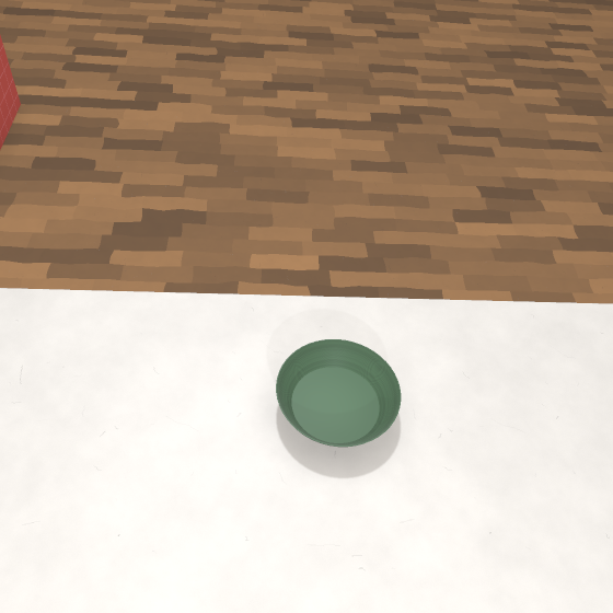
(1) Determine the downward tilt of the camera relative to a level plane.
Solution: ~50 deg
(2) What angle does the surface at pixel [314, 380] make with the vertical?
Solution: ~90 deg
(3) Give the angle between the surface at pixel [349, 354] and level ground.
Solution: ~58 deg
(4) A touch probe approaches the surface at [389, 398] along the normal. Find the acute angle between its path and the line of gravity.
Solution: ~57 deg
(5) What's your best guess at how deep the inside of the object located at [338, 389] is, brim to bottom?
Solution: ~27 mm
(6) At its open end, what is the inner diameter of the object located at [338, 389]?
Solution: ~124 mm
